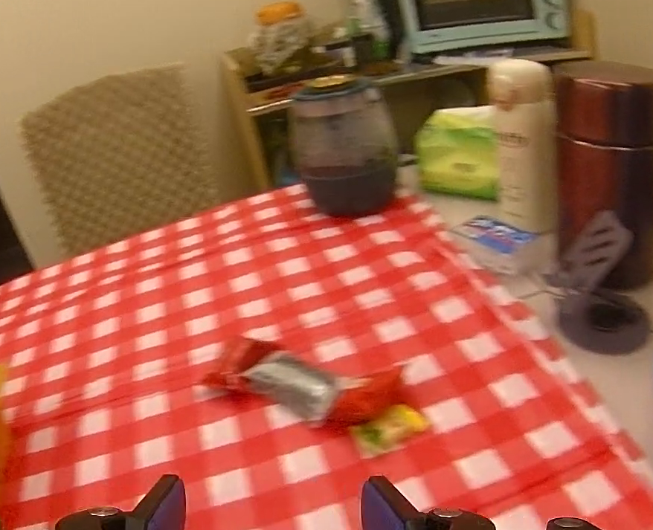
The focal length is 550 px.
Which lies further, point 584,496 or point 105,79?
point 105,79

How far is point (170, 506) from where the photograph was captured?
108mm

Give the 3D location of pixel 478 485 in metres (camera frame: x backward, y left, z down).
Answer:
(-0.328, -0.100, 0.138)

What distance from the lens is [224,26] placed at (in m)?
1.40

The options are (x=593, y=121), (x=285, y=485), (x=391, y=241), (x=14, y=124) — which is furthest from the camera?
(x=14, y=124)

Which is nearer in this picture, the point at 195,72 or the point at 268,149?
the point at 268,149

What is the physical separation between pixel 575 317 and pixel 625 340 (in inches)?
2.03

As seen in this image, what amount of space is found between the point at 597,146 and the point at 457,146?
265 mm

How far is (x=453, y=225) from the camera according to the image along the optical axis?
639mm

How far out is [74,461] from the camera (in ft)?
1.34

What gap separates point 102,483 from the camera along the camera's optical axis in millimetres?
383

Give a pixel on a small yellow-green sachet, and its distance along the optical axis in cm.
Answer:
[389,424], 37.7 cm

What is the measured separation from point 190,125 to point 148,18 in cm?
36.7

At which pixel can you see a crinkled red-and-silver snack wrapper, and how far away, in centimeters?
[304, 390], 40.9 centimeters

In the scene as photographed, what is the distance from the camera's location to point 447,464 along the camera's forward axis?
0.35 meters

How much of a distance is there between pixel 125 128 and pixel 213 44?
14.12 inches

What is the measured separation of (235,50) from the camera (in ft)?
4.67

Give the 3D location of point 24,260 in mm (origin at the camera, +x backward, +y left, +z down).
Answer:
(-2894, 1732, -75)

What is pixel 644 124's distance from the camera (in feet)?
1.33
